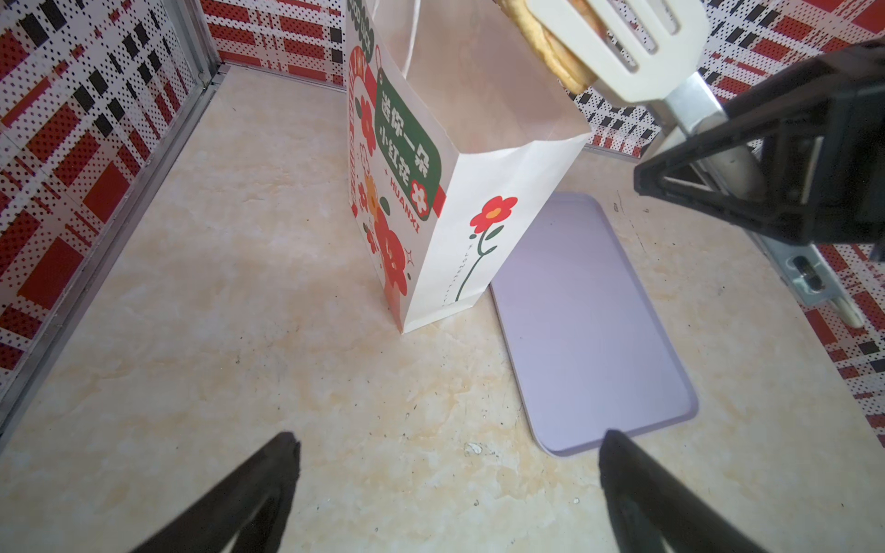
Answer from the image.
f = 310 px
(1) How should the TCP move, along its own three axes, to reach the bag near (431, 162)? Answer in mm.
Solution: Left: 8 mm, then up: 59 mm, then forward: 140 mm.
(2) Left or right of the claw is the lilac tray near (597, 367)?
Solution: Right.
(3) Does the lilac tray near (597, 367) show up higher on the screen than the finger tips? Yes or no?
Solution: Yes.
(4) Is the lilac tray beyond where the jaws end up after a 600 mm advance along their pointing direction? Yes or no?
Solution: No.
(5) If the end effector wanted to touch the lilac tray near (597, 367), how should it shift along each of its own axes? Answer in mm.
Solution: Right: 209 mm, then down: 214 mm, then forward: 266 mm.
